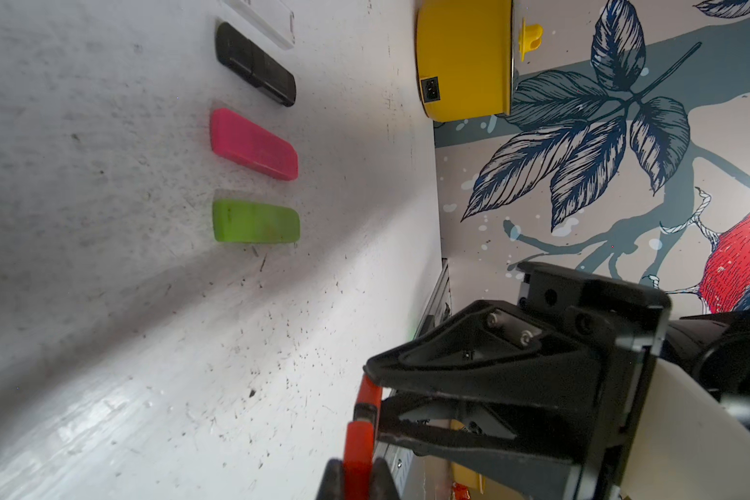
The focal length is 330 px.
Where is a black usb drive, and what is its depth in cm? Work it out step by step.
Position in the image: (241, 55)
Edge pixels: (215, 36), (295, 97)
Size in pixels = √((295 − 215)² + (97 − 36)²) = 101 px
Real size ≈ 4.9 cm
Depth = focal length × real size / size in pixels = 330 × 4.9 / 101 = 16.0 cm
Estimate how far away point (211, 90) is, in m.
0.15
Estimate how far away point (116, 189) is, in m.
0.11
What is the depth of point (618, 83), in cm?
49.3
